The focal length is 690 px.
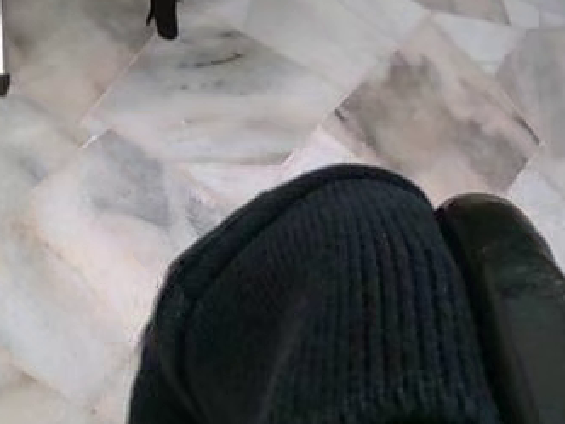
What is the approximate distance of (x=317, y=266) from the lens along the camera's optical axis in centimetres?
7.3

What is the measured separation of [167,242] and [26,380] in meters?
0.247

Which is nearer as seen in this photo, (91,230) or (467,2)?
(91,230)

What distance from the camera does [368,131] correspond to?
110.6cm

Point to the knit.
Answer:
[322, 312]

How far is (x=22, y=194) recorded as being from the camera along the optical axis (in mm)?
959

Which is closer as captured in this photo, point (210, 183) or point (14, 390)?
point (14, 390)

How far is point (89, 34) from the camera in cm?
115.2

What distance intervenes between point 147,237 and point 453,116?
1.795ft

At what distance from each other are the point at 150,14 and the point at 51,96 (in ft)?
0.724

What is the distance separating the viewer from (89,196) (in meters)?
0.971

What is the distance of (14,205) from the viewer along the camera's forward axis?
0.949 metres

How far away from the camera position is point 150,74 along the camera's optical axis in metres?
1.118

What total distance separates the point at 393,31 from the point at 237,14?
28.1 centimetres

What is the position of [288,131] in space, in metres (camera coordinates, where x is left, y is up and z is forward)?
(-0.011, 0.123, 1.083)

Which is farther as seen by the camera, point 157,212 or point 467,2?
point 467,2

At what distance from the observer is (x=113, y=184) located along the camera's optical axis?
38.85 inches

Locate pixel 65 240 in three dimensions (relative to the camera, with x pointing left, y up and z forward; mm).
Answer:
(284, -39, 927)
